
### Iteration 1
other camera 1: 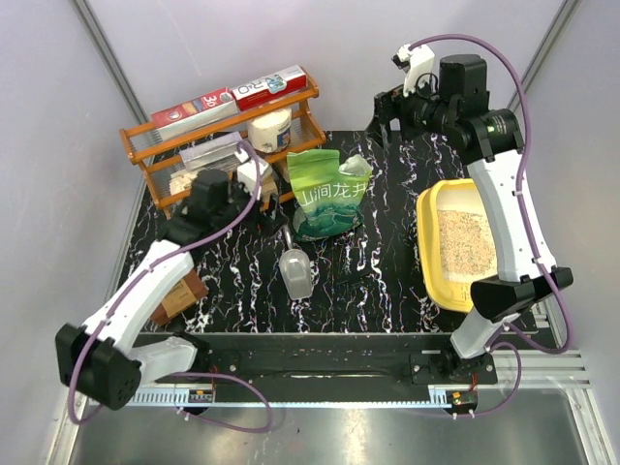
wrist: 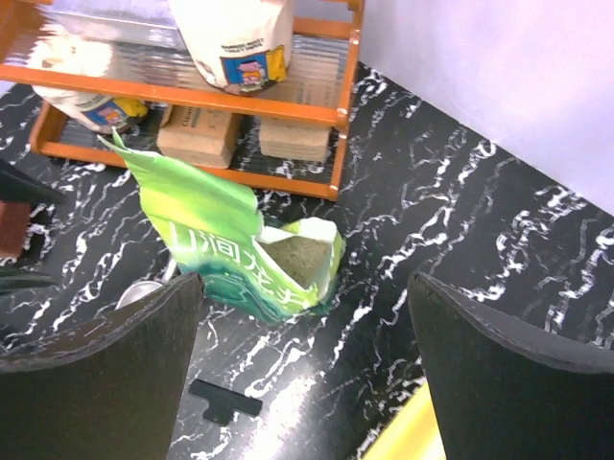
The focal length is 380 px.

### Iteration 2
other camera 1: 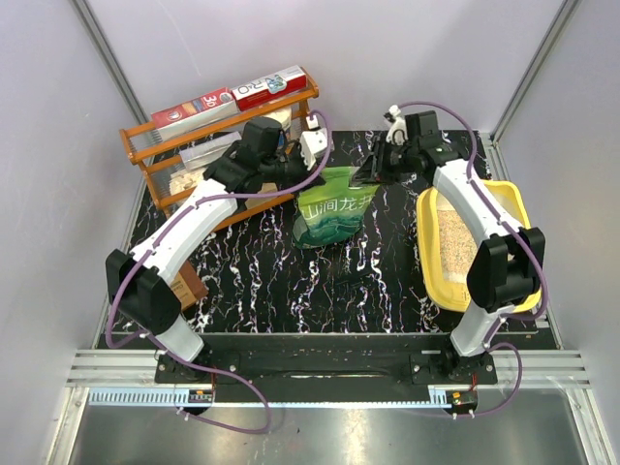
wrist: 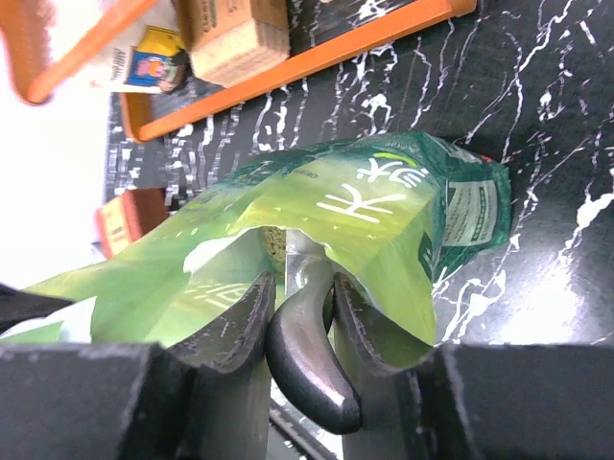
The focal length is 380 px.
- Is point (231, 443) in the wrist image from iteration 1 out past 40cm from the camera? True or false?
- true
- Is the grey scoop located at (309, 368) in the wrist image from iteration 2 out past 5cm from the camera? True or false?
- true
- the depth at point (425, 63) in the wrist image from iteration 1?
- I'd say 55.3cm.
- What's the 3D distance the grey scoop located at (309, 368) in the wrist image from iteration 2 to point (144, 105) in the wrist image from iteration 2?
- Best guess: 59.2cm.
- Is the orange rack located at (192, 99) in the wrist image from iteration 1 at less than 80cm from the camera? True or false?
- true
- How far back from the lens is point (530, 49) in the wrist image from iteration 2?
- About 26.8cm.
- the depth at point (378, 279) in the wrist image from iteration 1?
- Approximately 54.4cm.
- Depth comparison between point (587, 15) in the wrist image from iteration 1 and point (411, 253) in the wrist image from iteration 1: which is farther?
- Looks like point (411, 253) in the wrist image from iteration 1.
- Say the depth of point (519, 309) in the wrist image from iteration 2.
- I'd estimate 29.6cm.
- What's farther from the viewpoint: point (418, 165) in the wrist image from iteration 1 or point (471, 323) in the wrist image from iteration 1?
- Point (418, 165) in the wrist image from iteration 1 is further away.
